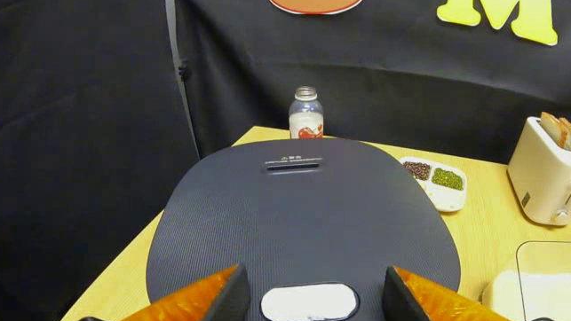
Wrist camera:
[request] What is the distance between the dark grey rice cooker @ (302,232) and the bottle @ (305,113), measured point to point in inches? Round it. Spell it out.
[reply] Thirteen inches.
[request] Estimate, in the real 3D scene, the distance from the surface at (207,217) to the white toaster @ (549,171). Answer in inches. Round it. Spell it out.
[reply] Twenty inches.
[request] How much distance separates the camera from the bottle @ (305,113) in inches? Round it. Spell it out.
[reply] Nineteen inches.
[request] I'd like to know the distance between the surface at (196,51) and the surface at (228,153). Answer in inches. Round it. Spell it out.
[reply] Twenty-six inches.
[request] Is distance camera to the dark grey rice cooker @ (302,232) smaller than 10 inches?
[reply] Yes.
[request] Tell me which of the surface at (368,313) and the surface at (136,262) is more distant from the lens.
[reply] The surface at (136,262).
[request] When you look at this picture and think about how far things are from the camera, which would you say is nearer, the surface at (228,153) or the white toaster @ (549,171)?
[reply] The surface at (228,153).
